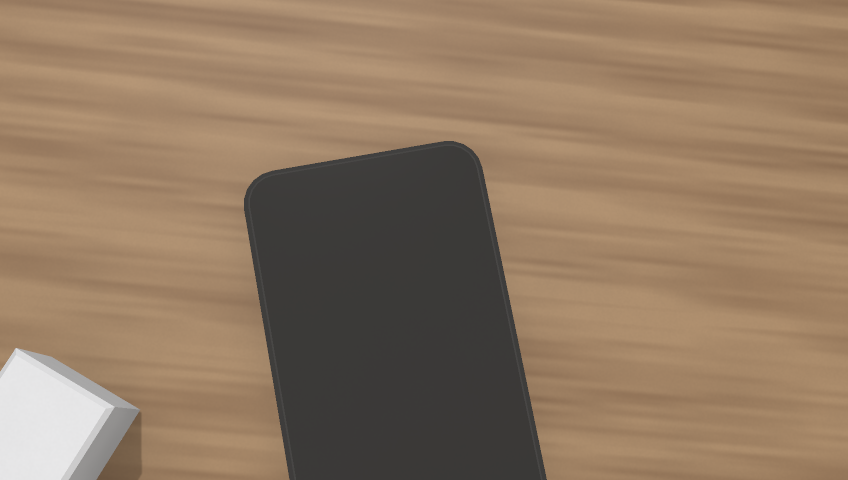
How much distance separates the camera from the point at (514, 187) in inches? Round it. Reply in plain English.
13 inches.
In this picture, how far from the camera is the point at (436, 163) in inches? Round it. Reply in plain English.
Estimated at 13 inches.
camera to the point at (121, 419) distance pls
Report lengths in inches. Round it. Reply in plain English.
12 inches or so.
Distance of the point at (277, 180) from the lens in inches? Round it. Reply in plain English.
Close to 13 inches.
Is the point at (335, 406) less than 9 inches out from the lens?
no
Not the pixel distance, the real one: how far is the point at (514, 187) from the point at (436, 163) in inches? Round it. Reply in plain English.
Looks like 1 inch.
